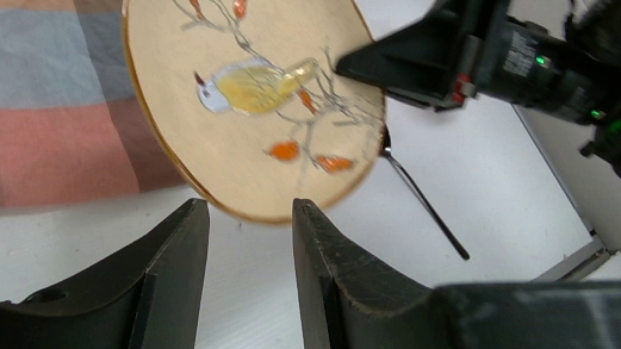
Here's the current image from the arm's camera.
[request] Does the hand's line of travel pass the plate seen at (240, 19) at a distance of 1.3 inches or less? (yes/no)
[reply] no
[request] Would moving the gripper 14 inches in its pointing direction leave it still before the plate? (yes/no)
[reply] no
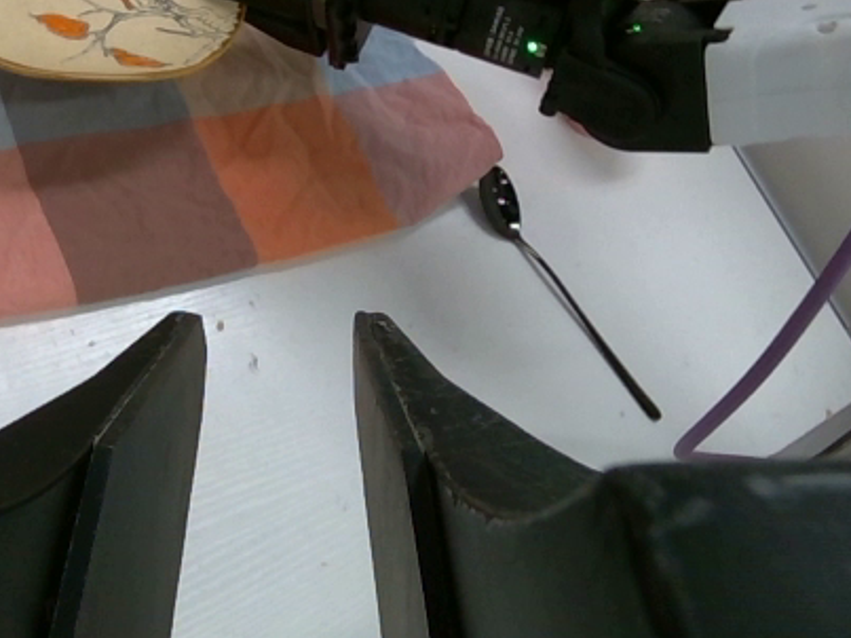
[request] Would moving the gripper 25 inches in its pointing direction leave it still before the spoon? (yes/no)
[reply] no
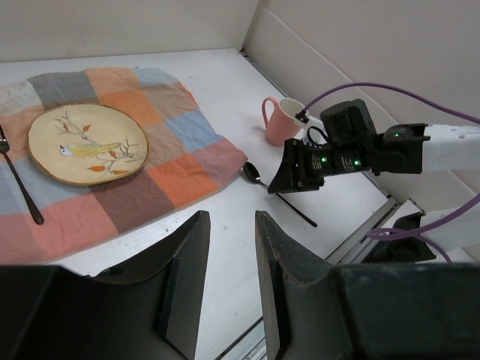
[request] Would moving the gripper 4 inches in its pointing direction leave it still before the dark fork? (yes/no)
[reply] yes
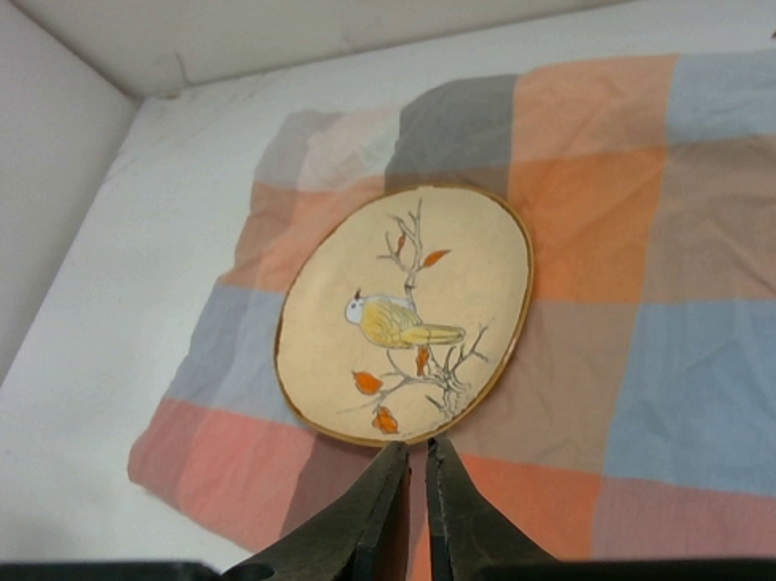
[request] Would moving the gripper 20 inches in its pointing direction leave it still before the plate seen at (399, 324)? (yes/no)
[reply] no
